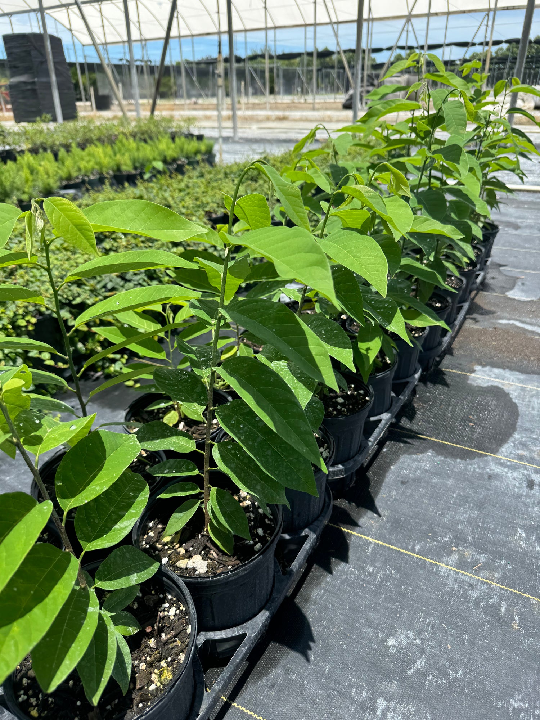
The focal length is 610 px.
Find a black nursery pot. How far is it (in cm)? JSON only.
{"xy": [226, 586], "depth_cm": 71.3}
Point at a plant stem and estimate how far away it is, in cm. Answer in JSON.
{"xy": [64, 332], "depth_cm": 65.7}
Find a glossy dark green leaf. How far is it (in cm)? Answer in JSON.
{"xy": [284, 334], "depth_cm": 54.2}
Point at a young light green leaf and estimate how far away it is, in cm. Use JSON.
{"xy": [142, 220], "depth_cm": 54.6}
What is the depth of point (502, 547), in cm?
97.6
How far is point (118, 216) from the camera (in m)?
0.557
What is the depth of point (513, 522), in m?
1.021
